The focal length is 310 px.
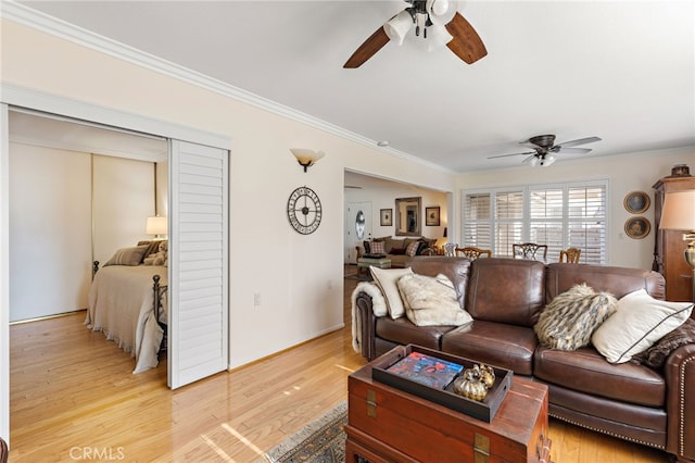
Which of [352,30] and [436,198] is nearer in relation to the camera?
[352,30]

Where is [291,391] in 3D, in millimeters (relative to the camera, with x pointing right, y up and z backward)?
(-445, -1274, -2496)

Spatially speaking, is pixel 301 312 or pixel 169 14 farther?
pixel 301 312

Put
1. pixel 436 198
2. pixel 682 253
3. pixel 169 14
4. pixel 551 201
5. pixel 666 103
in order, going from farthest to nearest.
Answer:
1. pixel 436 198
2. pixel 551 201
3. pixel 682 253
4. pixel 666 103
5. pixel 169 14

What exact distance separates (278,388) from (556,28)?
318 cm

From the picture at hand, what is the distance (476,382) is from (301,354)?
2.16 metres

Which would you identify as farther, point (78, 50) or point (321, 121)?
point (321, 121)

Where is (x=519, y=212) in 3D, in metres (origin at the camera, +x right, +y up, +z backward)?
(3.38, 0.37, -6.16)

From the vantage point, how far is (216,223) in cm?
273

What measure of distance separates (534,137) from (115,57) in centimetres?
452

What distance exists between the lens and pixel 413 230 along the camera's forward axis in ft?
29.1

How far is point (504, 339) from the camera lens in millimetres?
2303

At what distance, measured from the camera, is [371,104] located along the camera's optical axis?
3.11 metres

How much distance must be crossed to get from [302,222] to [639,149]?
5270 mm

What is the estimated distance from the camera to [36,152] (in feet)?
14.2

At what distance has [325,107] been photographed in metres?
3.18

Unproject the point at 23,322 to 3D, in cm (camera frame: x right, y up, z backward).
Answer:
(-428, -120, -414)

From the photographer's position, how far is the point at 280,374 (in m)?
2.79

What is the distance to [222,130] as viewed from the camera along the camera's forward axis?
108 inches

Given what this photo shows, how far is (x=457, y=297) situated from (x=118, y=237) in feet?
17.1

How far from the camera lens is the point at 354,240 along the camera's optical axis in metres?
10.1

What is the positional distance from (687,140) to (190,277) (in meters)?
6.41

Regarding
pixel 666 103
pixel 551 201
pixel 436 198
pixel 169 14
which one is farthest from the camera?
pixel 436 198
